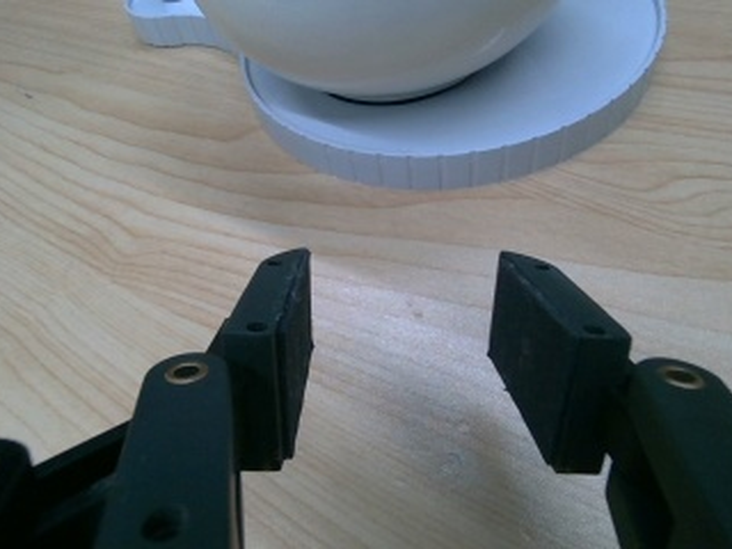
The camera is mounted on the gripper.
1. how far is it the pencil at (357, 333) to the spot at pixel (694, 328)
I can't tell, because I don't see any pencil.
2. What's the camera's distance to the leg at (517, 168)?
No leg in view, so I can't say.
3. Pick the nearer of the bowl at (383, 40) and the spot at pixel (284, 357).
the spot at pixel (284, 357)
